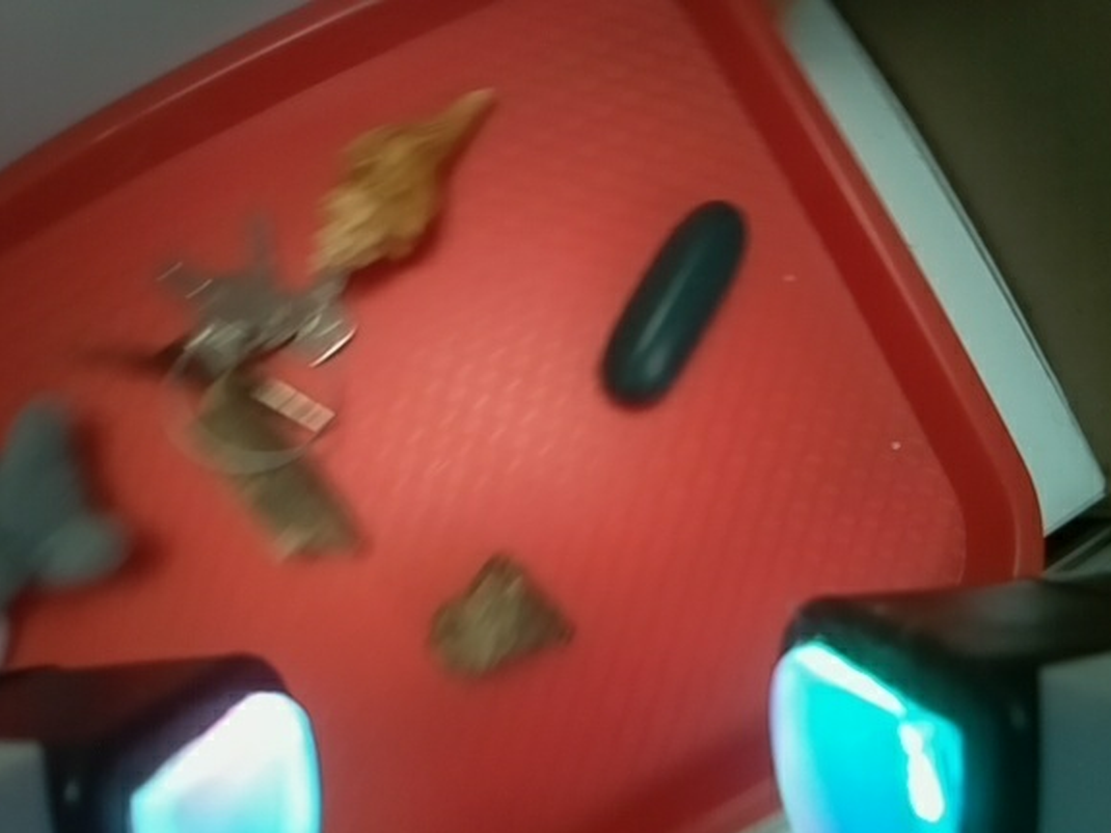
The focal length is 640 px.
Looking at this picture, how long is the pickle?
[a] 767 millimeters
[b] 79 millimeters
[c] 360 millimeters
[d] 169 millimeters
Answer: b
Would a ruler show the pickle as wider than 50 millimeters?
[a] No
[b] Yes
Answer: a
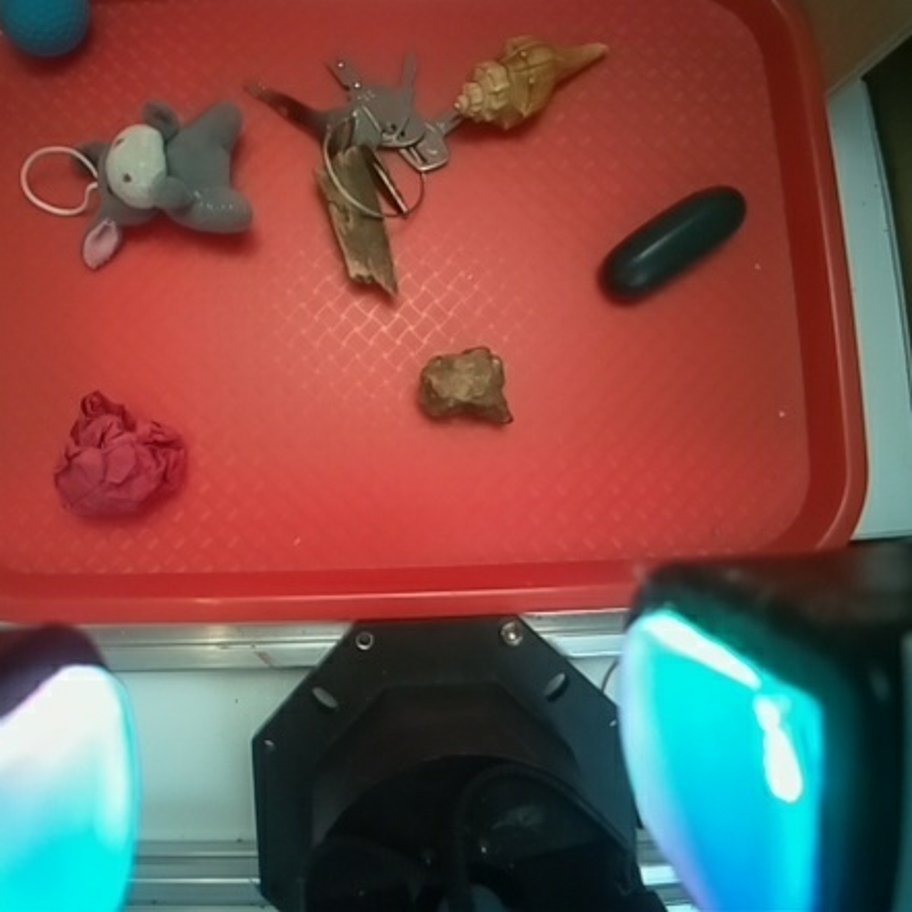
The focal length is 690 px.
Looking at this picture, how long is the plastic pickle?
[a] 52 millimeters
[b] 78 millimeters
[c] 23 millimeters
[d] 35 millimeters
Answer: b
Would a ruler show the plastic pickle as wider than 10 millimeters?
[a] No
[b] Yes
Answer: b
